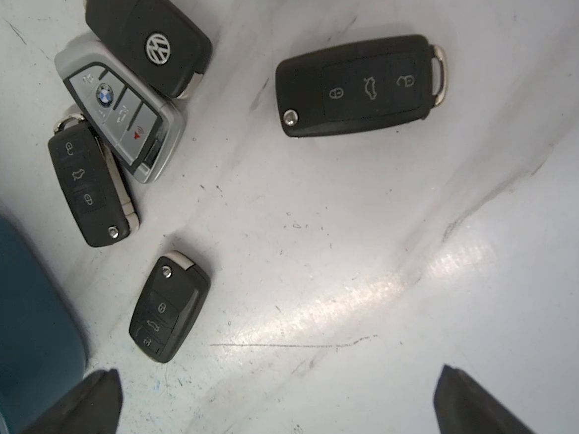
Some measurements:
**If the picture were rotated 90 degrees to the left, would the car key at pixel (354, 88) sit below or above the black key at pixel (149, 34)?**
Above.

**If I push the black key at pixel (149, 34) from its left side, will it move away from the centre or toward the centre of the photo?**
Toward the centre.

